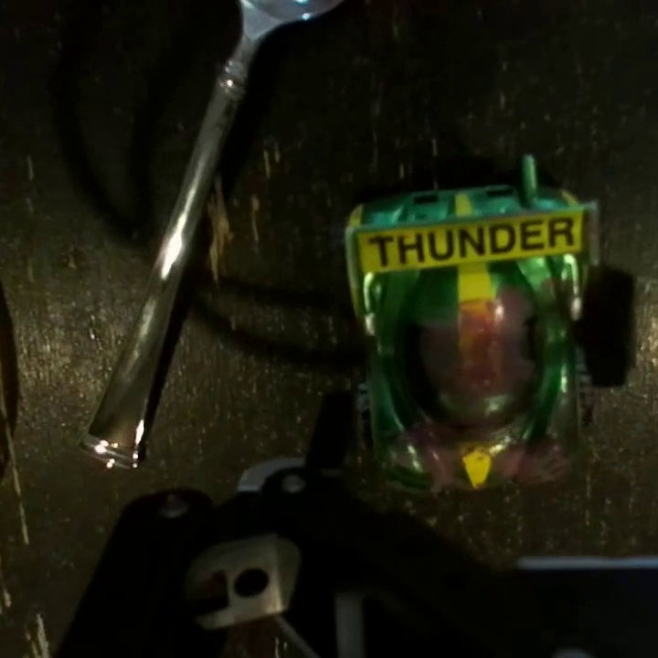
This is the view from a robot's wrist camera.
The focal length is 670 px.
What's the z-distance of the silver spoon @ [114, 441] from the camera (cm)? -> 19.3
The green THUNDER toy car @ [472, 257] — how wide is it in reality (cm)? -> 4.6
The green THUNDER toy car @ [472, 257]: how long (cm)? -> 6.8
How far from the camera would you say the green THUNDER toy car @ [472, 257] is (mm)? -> 136
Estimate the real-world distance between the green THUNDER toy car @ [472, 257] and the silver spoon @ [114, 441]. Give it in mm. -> 123
